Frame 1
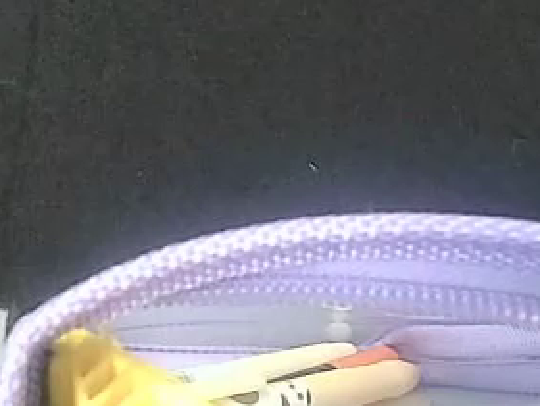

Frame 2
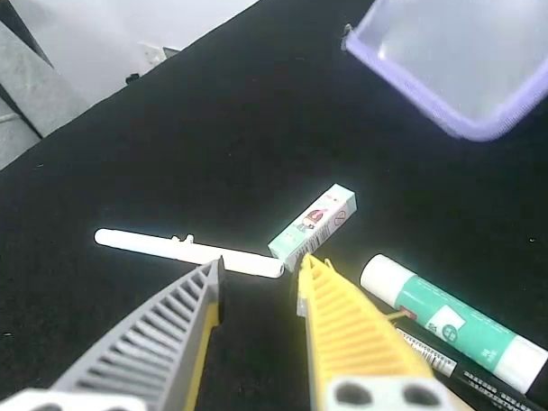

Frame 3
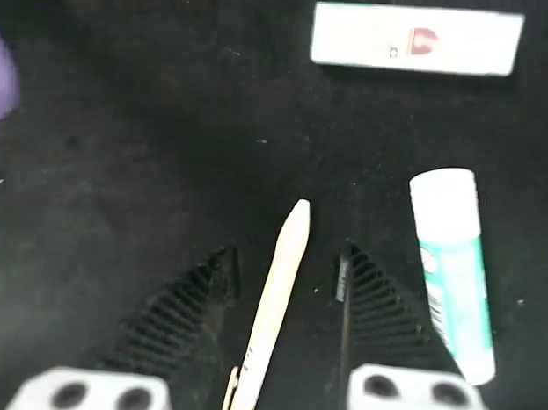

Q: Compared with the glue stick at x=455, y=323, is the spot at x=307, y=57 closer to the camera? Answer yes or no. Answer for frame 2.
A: no
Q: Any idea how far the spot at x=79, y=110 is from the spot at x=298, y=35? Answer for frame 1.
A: Estimated: 8.3 centimeters.
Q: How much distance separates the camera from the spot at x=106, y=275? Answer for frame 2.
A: The spot at x=106, y=275 sits about 29.0 centimeters away.
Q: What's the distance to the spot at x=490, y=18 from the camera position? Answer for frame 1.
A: 32.8 centimeters, roughly.
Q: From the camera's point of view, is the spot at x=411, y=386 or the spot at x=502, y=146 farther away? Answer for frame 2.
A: Looks like the spot at x=502, y=146.
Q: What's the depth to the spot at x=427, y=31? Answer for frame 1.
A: Looks like 32.4 centimeters.
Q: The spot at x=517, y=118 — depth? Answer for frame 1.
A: Roughly 31.8 centimeters from the viewpoint.
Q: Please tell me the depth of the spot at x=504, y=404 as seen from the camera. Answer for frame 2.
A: About 16.7 centimeters.
